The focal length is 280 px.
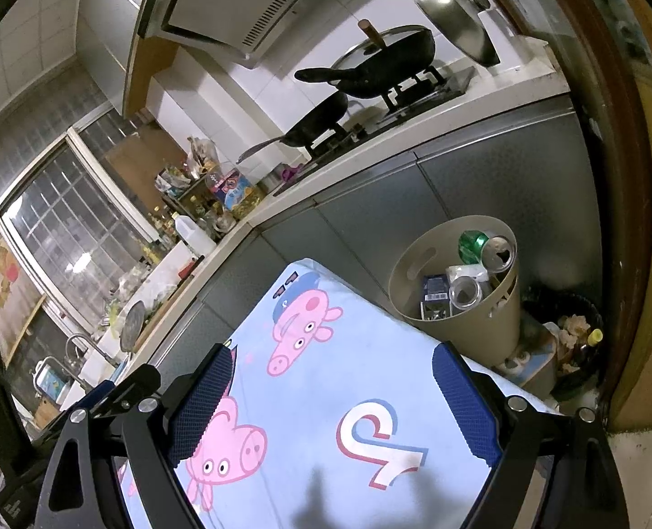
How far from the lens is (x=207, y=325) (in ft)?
3.199

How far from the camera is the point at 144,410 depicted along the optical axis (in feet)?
0.218

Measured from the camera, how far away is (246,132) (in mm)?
1362

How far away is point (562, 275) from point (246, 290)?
42.89 inches

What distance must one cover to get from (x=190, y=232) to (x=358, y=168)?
34.85 inches

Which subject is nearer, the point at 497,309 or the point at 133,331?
the point at 497,309

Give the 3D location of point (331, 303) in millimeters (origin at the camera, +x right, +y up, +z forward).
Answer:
(10, -65, 464)

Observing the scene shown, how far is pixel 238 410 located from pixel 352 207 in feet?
1.937

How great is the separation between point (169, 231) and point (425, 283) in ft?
4.878

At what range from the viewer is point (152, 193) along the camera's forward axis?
1423 mm

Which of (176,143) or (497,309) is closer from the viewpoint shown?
(497,309)

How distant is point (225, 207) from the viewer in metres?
1.308

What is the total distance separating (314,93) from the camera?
110.9 centimetres

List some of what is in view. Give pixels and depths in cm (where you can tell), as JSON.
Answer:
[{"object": "green can", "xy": [474, 243], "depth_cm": 36.1}, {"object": "dark carton", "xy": [435, 289], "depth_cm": 39.9}, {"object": "beige trash bin", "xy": [459, 272]}, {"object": "Peppa Pig cloth", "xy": [330, 385], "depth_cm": 33.7}, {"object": "silver can", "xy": [499, 254], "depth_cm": 34.0}]

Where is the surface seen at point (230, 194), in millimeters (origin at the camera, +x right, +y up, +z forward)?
(-459, 340, 1265)

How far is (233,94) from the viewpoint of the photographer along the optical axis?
3.995 ft

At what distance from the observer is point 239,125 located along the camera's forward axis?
1.338m
